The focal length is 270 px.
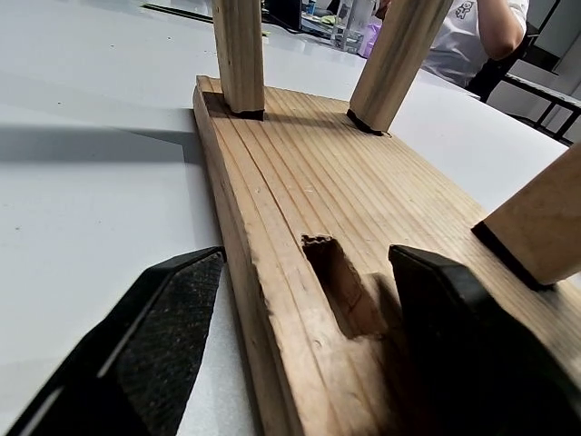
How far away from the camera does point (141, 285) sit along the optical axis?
0.210 ft

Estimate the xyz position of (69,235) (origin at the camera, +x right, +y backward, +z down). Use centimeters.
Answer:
(-8.0, -9.6, 0.0)

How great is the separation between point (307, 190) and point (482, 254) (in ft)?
0.281

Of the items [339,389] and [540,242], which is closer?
[339,389]

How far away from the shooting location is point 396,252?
0.092 meters

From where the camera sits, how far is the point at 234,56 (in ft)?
0.497

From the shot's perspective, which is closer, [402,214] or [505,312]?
[505,312]

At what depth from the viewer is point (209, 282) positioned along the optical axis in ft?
0.277

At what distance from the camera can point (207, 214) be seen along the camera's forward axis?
119 mm

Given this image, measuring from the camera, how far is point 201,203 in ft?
0.405

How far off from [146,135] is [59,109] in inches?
1.85

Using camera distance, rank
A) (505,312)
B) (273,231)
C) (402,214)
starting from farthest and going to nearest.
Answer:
(402,214) → (273,231) → (505,312)

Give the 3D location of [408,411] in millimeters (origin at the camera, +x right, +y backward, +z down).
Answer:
(27, -69, 44)

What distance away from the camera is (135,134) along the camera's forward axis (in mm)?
150

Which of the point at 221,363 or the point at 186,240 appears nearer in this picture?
the point at 221,363

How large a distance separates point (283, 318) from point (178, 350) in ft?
0.091

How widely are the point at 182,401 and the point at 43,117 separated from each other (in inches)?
6.29

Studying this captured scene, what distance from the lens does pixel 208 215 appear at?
11.9 centimetres

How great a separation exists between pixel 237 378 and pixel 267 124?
0.135 metres

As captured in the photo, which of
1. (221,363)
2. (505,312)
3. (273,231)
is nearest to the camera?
(505,312)

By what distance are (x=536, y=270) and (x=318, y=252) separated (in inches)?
3.94

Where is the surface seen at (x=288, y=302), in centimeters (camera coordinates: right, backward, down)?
(-0.3, -8.2, 2.0)

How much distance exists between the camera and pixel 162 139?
0.155 metres
